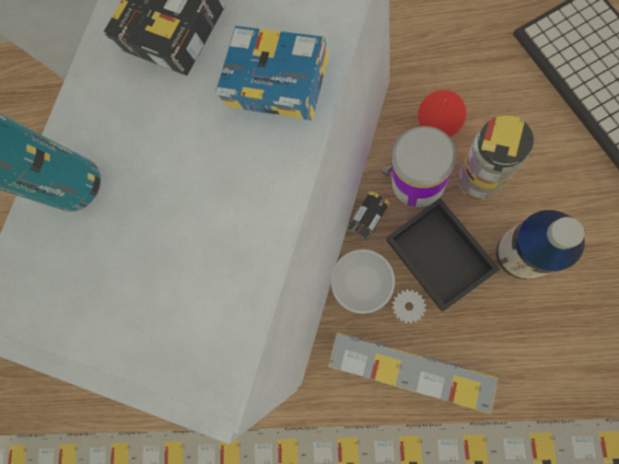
1. Which is nearer to the camera, would you say: the battery at pixel (368, 215) or the box at pixel (274, 72)? Reply in plain English.
The box is closest.
2. does pixel (490, 139) sit closer to the lens than pixel (282, 185) does
(yes/no)
No
3. Depth-wise, how much farther is pixel (357, 205) than pixel (208, 178)? A rough figure will do. Reply in plain English.
0.22m more distance.
